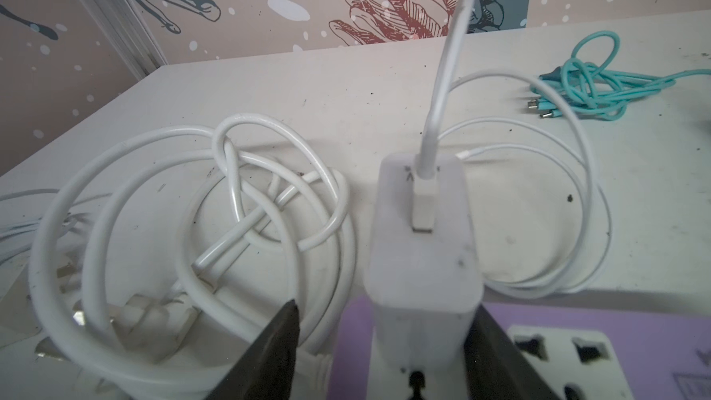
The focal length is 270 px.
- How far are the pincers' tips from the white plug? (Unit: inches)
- ~1.6 inches
